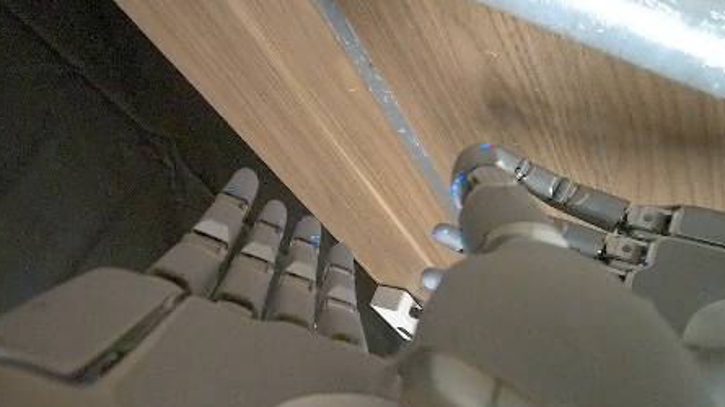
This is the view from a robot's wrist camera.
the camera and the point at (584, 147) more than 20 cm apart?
Yes
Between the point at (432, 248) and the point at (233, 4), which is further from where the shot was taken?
point at (432, 248)
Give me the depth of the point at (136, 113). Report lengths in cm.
43.3
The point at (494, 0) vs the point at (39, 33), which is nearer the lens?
point at (494, 0)
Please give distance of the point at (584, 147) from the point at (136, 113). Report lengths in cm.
47.3
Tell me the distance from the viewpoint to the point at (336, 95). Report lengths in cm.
37.2
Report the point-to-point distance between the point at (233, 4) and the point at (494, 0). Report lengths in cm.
23.7
